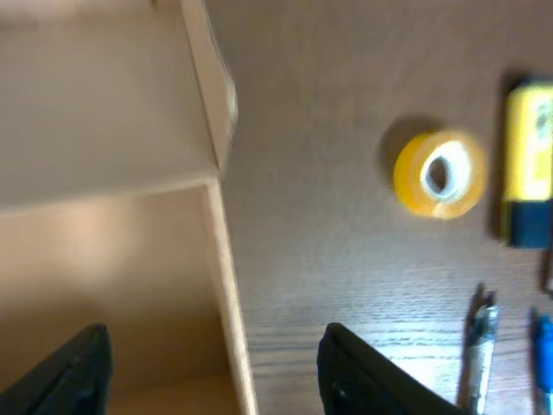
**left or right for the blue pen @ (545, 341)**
Right

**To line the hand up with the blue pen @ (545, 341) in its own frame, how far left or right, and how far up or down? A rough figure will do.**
Right: 0.23 meters and down: 0.13 meters

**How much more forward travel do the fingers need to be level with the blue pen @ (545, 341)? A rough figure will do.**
0.13 meters

